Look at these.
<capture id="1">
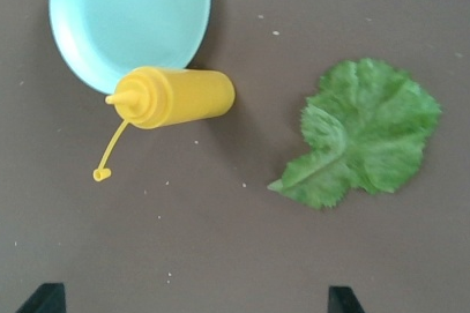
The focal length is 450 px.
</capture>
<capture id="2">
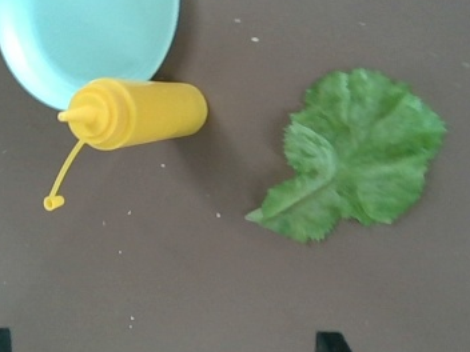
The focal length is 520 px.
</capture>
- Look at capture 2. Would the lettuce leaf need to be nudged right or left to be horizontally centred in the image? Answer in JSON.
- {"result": "left"}
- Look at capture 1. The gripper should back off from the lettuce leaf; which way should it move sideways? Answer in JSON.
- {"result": "left"}
